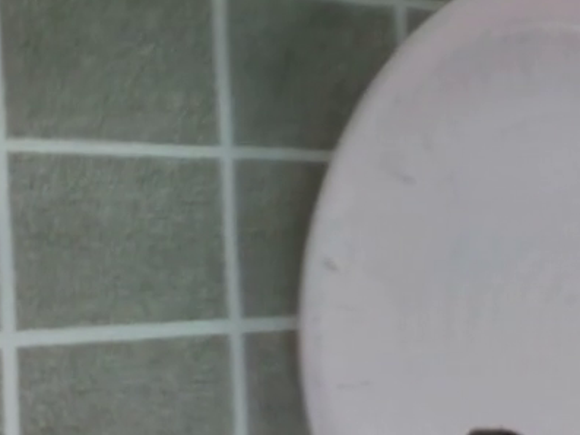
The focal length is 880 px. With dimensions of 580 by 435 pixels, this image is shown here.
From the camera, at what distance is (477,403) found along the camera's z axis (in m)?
0.24

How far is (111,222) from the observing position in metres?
0.20

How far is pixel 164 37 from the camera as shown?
21.2 centimetres

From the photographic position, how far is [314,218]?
222mm

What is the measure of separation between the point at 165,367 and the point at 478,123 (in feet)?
0.36

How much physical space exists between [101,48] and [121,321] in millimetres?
63

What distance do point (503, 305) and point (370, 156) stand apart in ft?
0.19

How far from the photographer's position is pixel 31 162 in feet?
0.64

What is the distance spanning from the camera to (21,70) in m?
0.20

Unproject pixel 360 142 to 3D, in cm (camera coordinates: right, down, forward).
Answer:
(1.8, -2.0, 23.1)

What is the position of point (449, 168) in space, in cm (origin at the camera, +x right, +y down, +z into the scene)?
(4.3, -1.3, 24.1)

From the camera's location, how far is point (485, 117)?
9.75 inches

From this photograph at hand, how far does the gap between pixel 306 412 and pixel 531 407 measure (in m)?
0.07

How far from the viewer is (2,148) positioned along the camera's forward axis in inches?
7.64

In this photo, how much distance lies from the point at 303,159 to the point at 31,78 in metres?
0.07

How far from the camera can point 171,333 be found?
20.5cm

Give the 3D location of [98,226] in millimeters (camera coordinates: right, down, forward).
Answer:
(-43, 2, 200)

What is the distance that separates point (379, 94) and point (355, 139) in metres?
0.01
